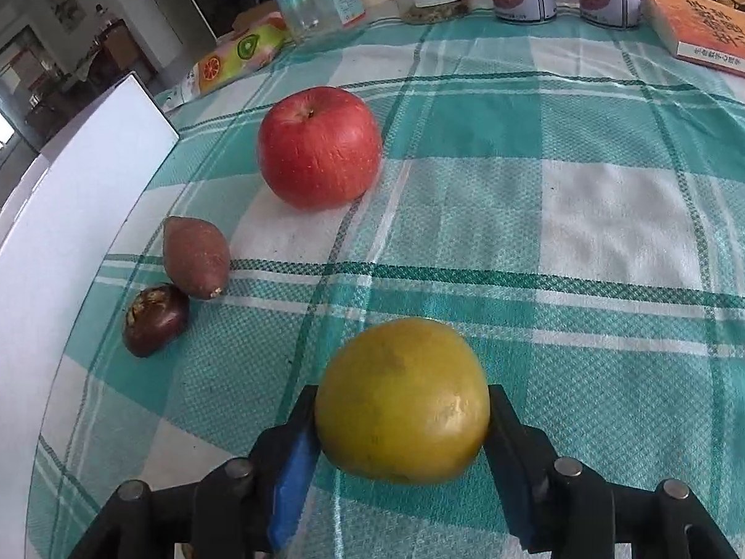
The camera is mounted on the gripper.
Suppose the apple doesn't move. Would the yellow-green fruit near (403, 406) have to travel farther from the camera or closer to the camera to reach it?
farther
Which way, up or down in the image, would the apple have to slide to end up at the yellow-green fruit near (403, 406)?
down
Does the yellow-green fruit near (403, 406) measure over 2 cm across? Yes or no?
yes
